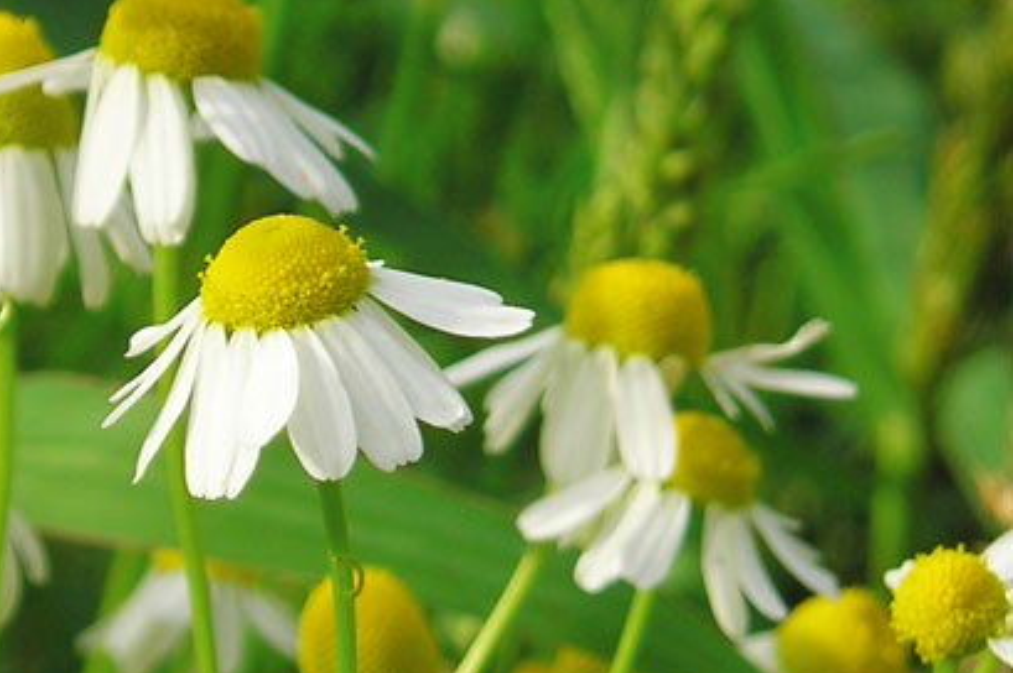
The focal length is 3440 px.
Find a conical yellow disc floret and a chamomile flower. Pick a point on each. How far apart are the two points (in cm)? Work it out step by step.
Conical yellow disc floret: at (283, 275), depth ≈ 16.4 cm
Chamomile flower: at (303, 357), depth ≈ 16.3 cm
Gap in the image plane ≈ 0.4 cm
Depth gap = 16.4 - 16.3 = 0.1 cm
Distance = √(gap in the image plane² + depth gap²) = √(0.4² + 0.1²) = 0.4 cm
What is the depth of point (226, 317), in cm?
16.4
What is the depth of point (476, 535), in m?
0.221
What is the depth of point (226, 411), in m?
0.160
